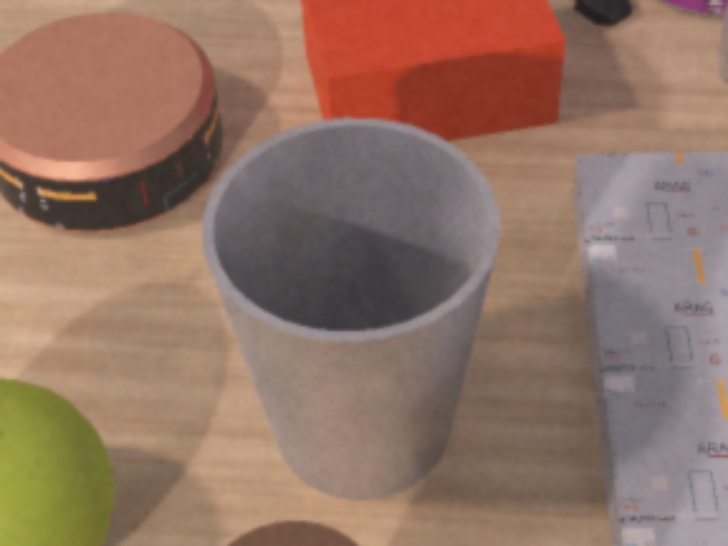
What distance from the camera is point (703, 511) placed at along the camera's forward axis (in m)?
0.403

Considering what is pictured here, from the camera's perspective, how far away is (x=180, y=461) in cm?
44.5

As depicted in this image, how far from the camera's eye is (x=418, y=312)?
442mm

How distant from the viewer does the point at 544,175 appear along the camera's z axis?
51.8cm

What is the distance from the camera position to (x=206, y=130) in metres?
0.501

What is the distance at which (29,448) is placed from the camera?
0.381 m

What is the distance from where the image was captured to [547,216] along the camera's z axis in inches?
19.89

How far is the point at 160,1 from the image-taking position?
58.7cm

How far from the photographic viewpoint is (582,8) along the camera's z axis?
1.868ft
